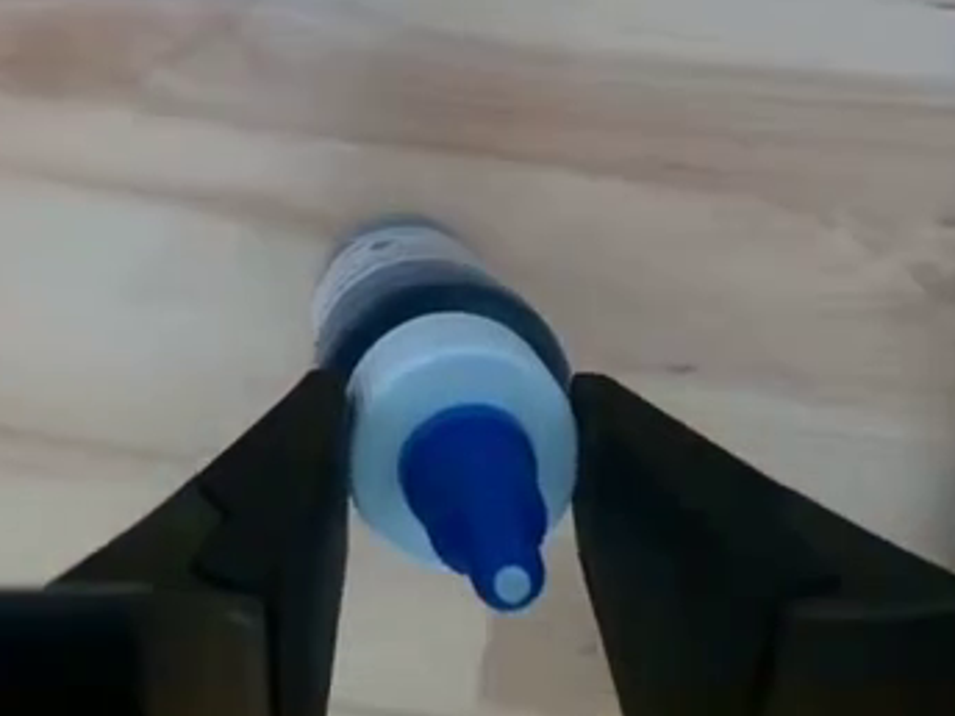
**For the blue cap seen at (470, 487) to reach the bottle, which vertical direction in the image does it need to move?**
up

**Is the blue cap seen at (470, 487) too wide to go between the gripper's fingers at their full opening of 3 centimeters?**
no

